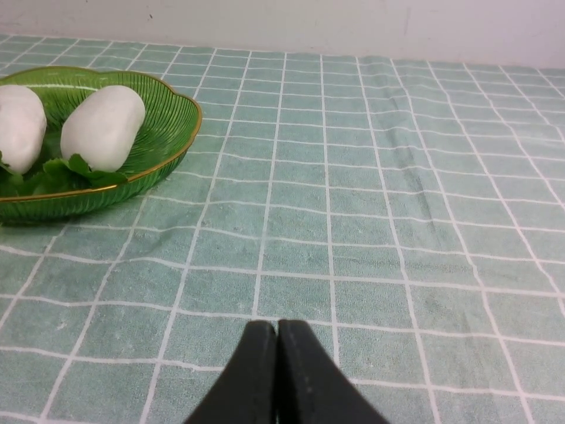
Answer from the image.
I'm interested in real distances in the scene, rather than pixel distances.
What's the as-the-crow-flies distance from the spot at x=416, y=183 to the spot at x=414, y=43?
~342 mm

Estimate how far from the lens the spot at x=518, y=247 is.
It's roughly 395 mm from the lens.

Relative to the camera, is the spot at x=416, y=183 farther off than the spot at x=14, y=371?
Yep.

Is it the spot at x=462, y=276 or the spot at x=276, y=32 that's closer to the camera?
The spot at x=462, y=276 is nearer the lens.

